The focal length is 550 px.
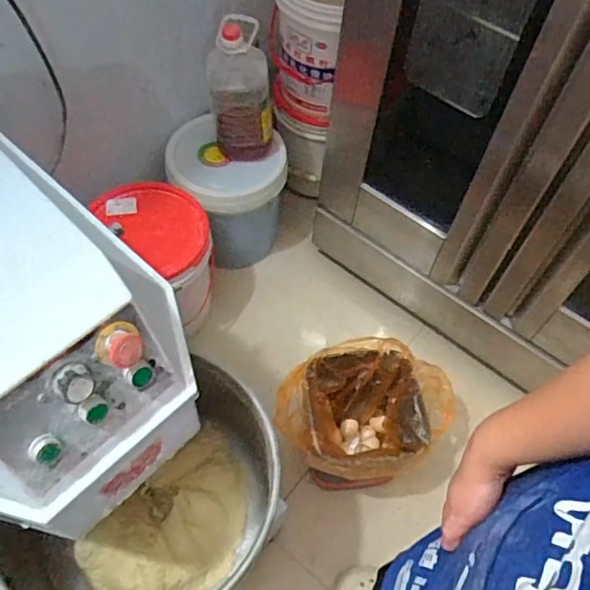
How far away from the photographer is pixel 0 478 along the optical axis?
1.886 feet

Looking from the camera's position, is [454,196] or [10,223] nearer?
[10,223]

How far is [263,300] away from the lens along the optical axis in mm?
1598

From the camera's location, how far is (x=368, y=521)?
4.180ft

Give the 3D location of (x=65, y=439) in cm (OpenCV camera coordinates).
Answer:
(-24.5, 15.4, 59.1)

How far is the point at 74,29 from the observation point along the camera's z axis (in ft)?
3.86

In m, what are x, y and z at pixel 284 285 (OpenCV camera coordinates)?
(-0.032, -0.027, 1.614)

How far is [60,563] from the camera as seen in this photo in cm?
95.2

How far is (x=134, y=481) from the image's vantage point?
0.73 m

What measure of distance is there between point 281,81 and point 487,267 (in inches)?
29.32

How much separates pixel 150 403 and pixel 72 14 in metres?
0.92

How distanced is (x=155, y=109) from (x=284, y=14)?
39.8 centimetres

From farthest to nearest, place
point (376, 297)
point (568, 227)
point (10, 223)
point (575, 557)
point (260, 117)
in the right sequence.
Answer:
point (376, 297) → point (260, 117) → point (568, 227) → point (10, 223) → point (575, 557)

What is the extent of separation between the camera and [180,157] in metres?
1.39

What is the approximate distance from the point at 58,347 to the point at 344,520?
91.1 centimetres

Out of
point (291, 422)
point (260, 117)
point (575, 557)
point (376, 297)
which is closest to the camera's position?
point (575, 557)

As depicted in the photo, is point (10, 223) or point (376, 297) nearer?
point (10, 223)

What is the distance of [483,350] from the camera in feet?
4.67

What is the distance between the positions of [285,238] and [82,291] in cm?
107.9

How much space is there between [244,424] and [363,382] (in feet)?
0.95

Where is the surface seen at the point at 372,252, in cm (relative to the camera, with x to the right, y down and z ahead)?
(20.5, -11.4, 146.7)

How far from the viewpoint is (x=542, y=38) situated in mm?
900

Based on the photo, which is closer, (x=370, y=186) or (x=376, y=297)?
(x=370, y=186)
